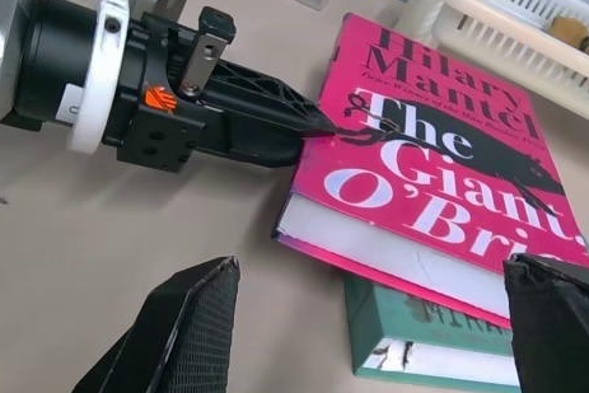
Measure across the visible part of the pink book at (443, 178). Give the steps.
Real size ≈ 14.4 cm
Opposite edges: (335, 136), (579, 231)
Apparent size = √((579 - 335)² + (231 - 136)²) = 262 px
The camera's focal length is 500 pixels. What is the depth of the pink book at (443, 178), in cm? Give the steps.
Distance from the camera = focal length · real size / apparent size = 500 · 14.4 / 262 = 27.5 cm
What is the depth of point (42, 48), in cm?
18.3
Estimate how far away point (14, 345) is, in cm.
18.2
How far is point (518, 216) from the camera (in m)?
0.261
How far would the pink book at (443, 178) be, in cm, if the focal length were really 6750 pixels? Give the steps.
Distance from the camera = focal length · real size / apparent size = 6750 · 14.4 / 262 = 371.0 cm
